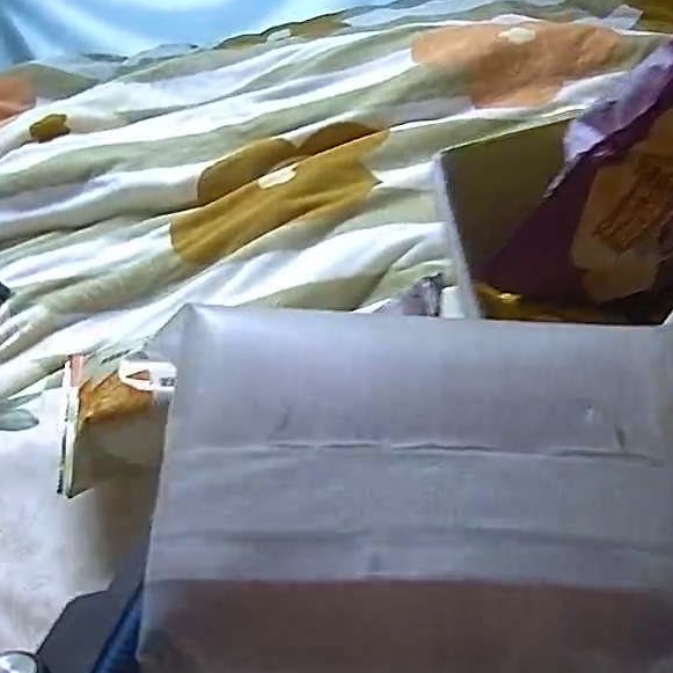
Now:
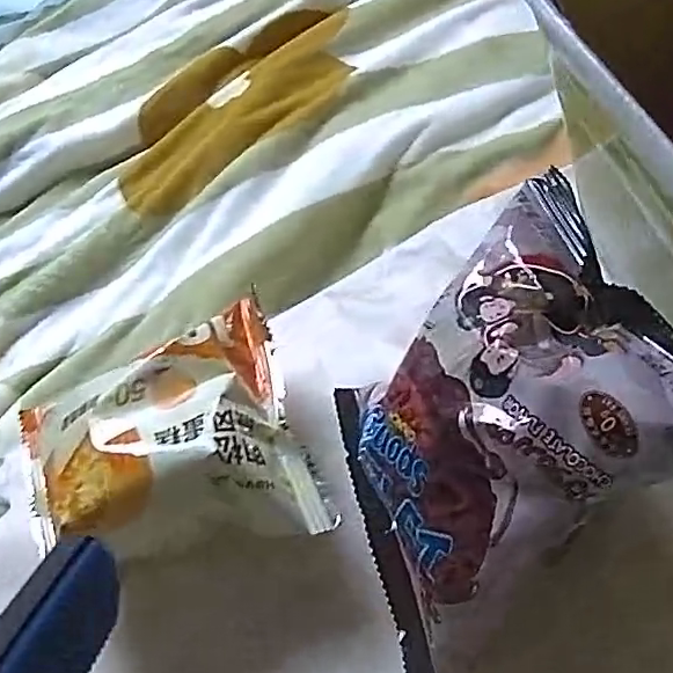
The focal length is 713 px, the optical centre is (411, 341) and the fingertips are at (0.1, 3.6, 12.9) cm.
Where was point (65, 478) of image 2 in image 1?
[95, 393]
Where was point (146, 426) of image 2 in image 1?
[156, 372]
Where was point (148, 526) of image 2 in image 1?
[137, 430]
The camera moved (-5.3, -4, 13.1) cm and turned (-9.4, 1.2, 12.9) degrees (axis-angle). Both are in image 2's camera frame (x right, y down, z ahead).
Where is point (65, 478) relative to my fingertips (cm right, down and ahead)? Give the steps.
Match in image 1: (95, 393)
Lens distortion: large, but it mostly cancels out here
Without the rotation = (95, 393) rotated by (9.4, -1.2, -12.9) degrees = (86, 348)
Disparity in y = 348 - 478 = -130 px
Pixels from centre = 348 - 341 = 7 px
Depth = (focal length * move down - pixels from centre * move ahead) / disparity = (713 * (-4) - 7 * 13.1) / (-130) = (-2852 - 91.7) / (-130) = -2943.7 / (-130) = 22.6 cm
Right of the camera ~ -12.2 cm
Down from the camera ~ 4.8 cm
Offset = (right, down, depth) - fingertips = (-12.2, 4.8, 22.6) - (0.1, 3.6, 12.9) = (-12.3, 1.2, 9.7) cm
Between the fingers? no
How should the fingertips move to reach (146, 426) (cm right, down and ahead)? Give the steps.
Match in image 1: (156, 372)
Lens distortion: large, but it mostly cancels out here
Without the rotation = (156, 372) rotated by (9.4, -1.2, -12.9) degrees = (140, 314)
Disparity in y = 314 - 426 = -112 px
Pixels from centre = 314 - 341 = -27 px
Depth = (focal length * move down - pixels from centre * move ahead) / disparity = (713 * (-4) - (-27) * 13.1) / (-112) = (-2852 - (-353.7)) / (-112) = -2498.3 / (-112) = 22.3 cm
Right of the camera ~ -8.8 cm
Down from the camera ~ 2.8 cm
Offset = (right, down, depth) - fingertips = (-8.8, 2.8, 22.3) - (0.1, 3.6, 12.9) = (-8.9, -0.8, 9.4) cm
Between the fingers? no
